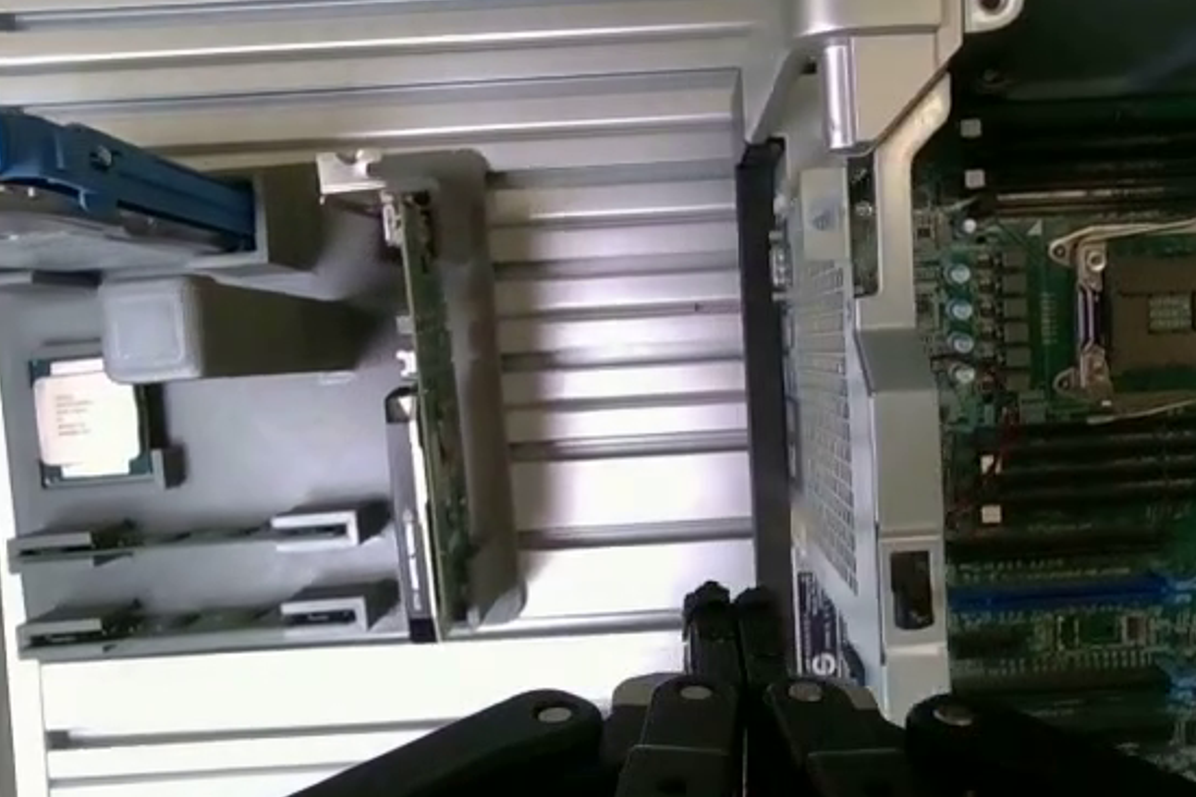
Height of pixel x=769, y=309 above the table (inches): 0.7
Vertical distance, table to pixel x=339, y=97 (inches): 0.0
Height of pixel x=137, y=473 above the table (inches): 0.8
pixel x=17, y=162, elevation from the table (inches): 6.3
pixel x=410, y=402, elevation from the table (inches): 3.1
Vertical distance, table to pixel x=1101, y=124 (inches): 0.6
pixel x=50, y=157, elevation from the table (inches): 6.0
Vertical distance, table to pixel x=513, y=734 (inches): 11.0
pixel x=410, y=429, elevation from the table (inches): 3.2
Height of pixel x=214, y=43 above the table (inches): 0.0
